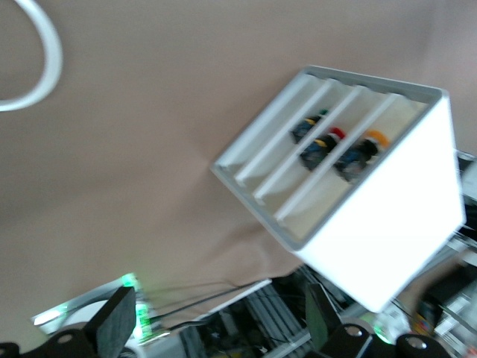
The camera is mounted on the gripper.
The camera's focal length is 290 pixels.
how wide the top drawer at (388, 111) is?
11.1 inches
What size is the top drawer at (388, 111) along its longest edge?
17.2 inches
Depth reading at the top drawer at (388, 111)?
16.5 inches
